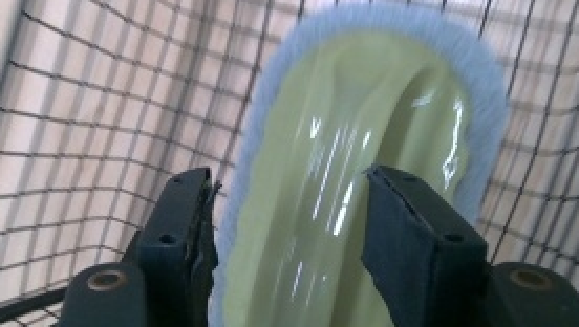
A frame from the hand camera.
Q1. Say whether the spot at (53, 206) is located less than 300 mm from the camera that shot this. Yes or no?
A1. Yes.

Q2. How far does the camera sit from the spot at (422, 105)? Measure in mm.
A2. 118 mm.

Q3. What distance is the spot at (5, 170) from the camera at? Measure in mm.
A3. 213 mm.

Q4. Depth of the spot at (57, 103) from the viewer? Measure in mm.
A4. 206 mm.

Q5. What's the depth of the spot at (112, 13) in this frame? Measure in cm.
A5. 20.0 cm.

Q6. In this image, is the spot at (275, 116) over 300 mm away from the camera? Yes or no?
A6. No.

